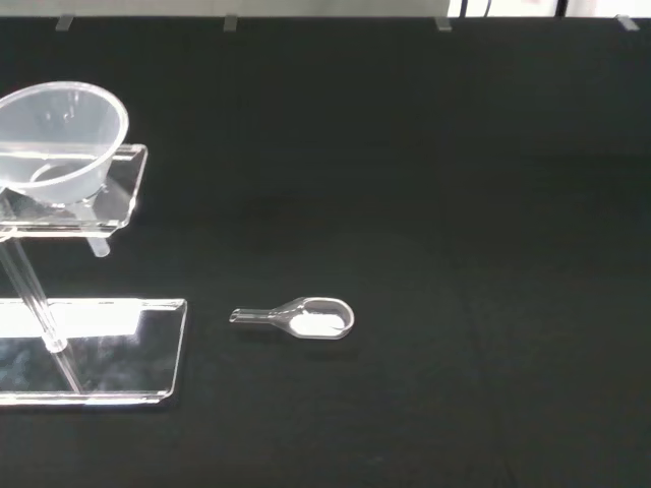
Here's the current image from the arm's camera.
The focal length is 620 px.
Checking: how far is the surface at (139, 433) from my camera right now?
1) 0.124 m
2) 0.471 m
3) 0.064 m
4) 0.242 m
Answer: 2
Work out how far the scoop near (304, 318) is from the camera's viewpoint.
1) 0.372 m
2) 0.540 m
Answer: 2
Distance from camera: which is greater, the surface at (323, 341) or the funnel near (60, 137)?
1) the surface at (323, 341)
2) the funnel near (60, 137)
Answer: 1
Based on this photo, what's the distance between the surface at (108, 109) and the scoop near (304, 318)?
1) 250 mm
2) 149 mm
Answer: 1
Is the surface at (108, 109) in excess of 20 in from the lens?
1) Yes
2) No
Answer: 2
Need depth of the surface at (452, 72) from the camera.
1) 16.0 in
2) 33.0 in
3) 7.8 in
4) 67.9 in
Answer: 2
